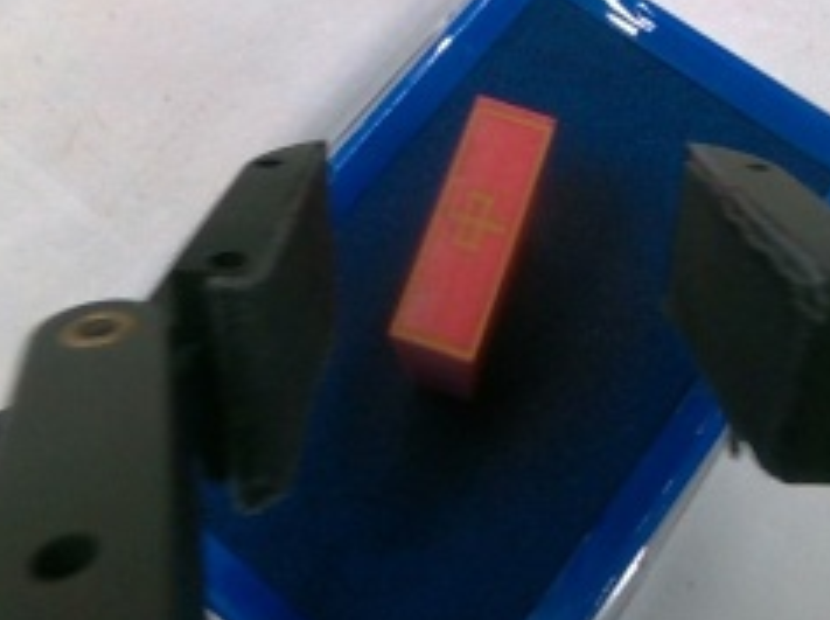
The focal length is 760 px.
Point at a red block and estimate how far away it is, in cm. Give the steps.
Position in the image: (474, 239)
Endpoints: (423, 229), (513, 258)
Span in the image = √((513 - 423)² + (258 - 229)²) = 95 px
Actual span ≈ 1.1 cm
Distance = focal length × actual span / span in the image = 760 × 1.1 / 95 = 8.8 cm
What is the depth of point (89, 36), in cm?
16.5
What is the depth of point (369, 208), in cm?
13.7
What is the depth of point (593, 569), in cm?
11.9
